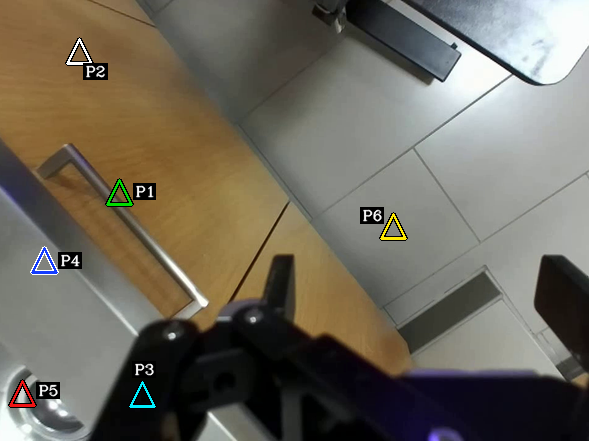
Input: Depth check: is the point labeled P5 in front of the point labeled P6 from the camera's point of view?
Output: yes
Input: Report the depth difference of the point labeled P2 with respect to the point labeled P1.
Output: The depth of the point labeled P2 exceeds that of the point labeled P1 by 5.6 in.
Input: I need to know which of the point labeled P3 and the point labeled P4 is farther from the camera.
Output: Of the pair the point labeled P3 and the point labeled P4, the one farther out is the point labeled P4.
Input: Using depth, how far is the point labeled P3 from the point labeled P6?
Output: The vector from the point labeled P3 to the point labeled P6 has a length of 43.8 in.
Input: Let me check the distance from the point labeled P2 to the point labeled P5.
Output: The distance of the point labeled P2 from the point labeled P5 is about 18.6 in.
